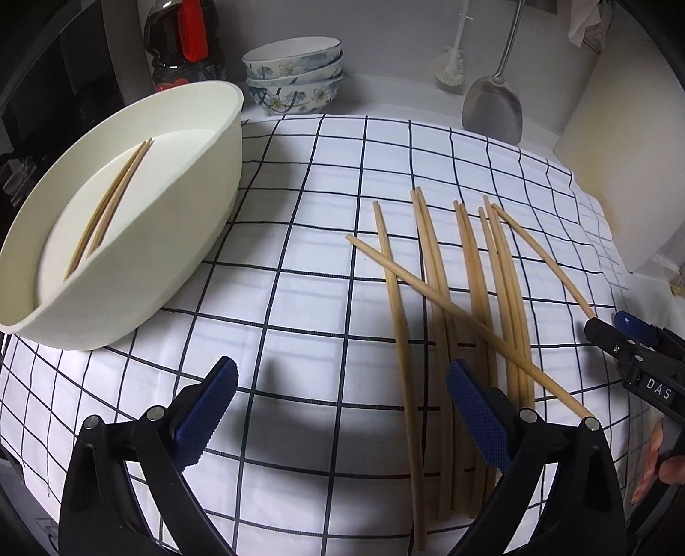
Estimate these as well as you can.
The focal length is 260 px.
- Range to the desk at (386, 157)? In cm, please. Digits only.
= 23.2
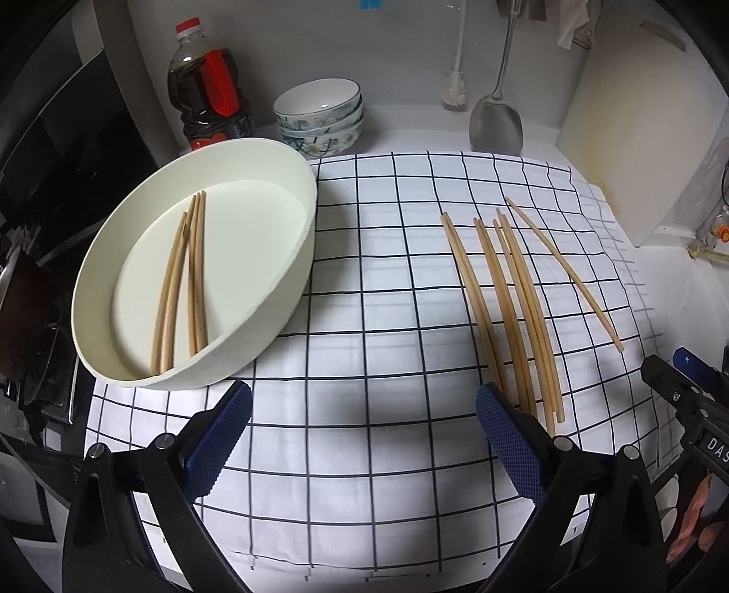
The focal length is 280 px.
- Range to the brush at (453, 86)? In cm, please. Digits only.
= 32.4
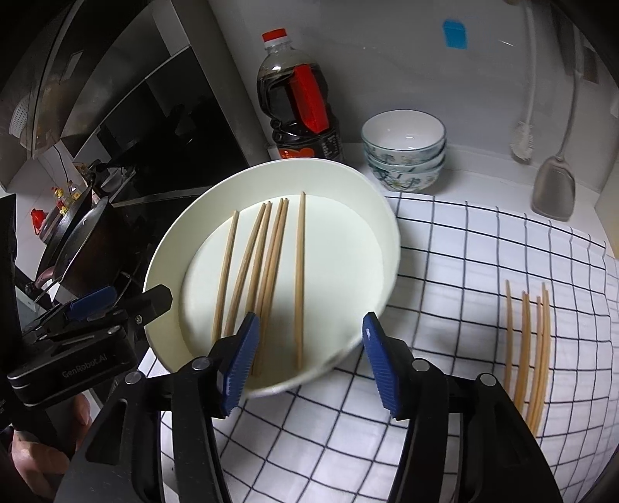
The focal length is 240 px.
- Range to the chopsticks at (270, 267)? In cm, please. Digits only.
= 27.3
